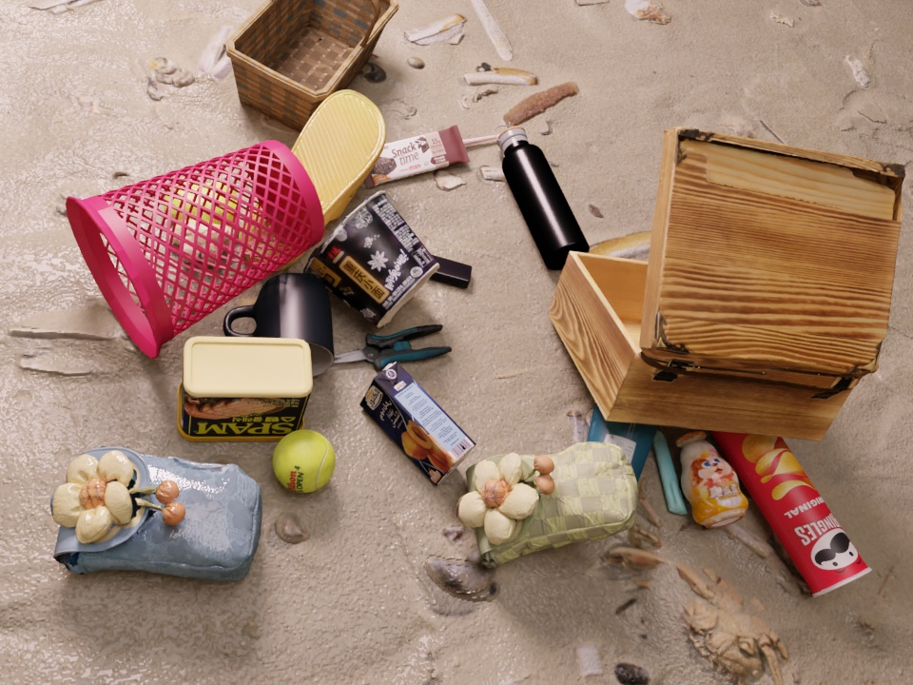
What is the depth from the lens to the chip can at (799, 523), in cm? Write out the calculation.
Edge pixels: (746, 434), (843, 585)
Actual size parallel to the image plane ≈ 21.1 cm
Apparent size = √((843 − 746)² + (585 − 434)²) = 179 px
Focal length ≈ 870 px
Depth = focal length × actual size ÷ apparent size = 870 × 21.1 ÷ 179 = 102.6 cm
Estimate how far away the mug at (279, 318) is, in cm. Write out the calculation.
Edge pixels: (223, 324), (332, 324)
Actual size parallel to the image plane ≈ 12.2 cm
Apparent size = 332 − 223 = 109 px
Depth = focal length × actual size ÷ apparent size = 870 × 12.2 ÷ 109 = 97.4 cm
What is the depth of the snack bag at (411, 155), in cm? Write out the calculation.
Edge pixels: (366, 182), (467, 155)
Actual size parallel to the image plane ≈ 14.2 cm
Apparent size = √((467 − 366)² + (182 − 155)²) = 105 px
Depth = focal length × actual size ÷ apparent size = 870 × 14.2 ÷ 105 = 117.7 cm
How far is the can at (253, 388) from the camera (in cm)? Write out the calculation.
Edge pixels: (178, 388), (312, 388)
Actual size parallel to the image plane ≈ 14.1 cm
Apparent size = 312 − 178 = 134 px
Depth = focal length × actual size ÷ apparent size = 870 × 14.1 ÷ 134 = 91.5 cm
